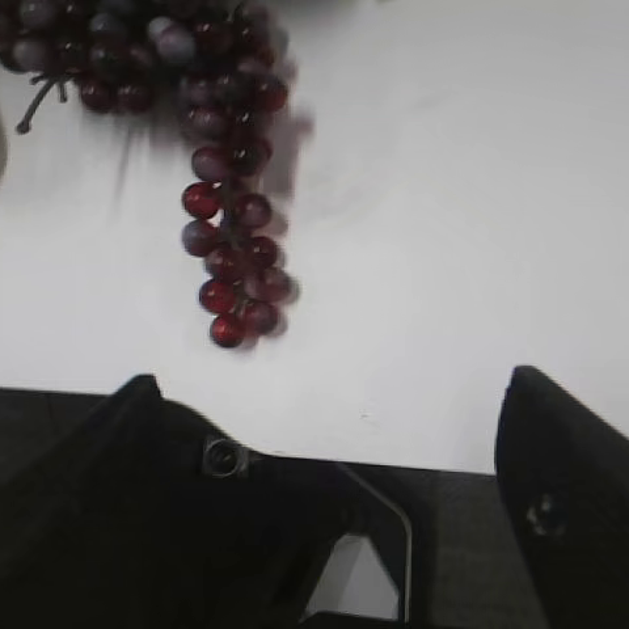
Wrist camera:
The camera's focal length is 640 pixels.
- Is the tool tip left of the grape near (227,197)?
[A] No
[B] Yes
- A
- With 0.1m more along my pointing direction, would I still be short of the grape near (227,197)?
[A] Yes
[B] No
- A
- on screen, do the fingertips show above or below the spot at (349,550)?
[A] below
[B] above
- B
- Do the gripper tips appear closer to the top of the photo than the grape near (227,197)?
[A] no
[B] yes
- A
